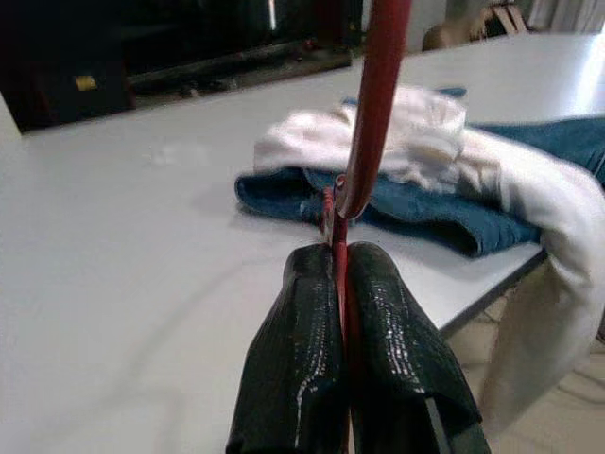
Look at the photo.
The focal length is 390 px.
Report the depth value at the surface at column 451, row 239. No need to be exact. ~29cm
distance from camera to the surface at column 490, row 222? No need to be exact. ~26cm
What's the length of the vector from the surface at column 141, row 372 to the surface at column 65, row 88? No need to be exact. ~94cm
